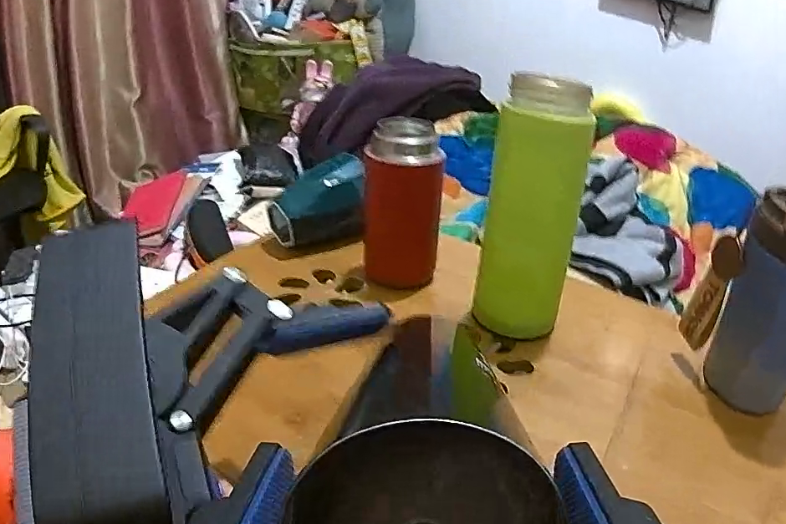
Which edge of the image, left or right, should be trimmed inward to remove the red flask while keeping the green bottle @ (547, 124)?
left
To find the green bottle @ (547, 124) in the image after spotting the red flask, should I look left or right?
right
